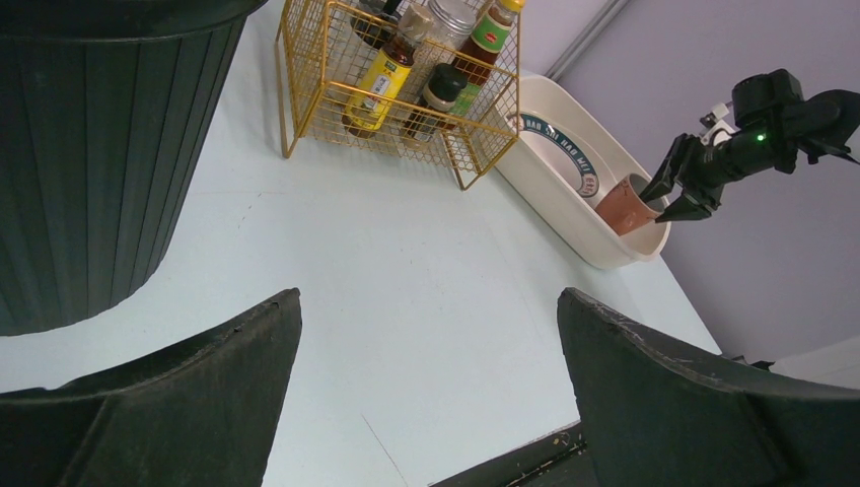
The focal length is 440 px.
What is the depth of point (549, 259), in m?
0.643
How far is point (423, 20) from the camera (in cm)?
42.7
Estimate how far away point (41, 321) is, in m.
0.276
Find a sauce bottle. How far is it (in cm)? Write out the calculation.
Pixel: (365, 111)
Endpoints: (372, 62), (405, 79)
Span in pixels = √((405 - 372)² + (79 - 62)²) = 37 px
Physical span ≈ 3.7 cm
Depth = focal length × physical span / span in pixels = 440 × 3.7 / 37 = 44.0 cm
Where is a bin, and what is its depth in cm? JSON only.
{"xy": [115, 66], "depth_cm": 14.9}
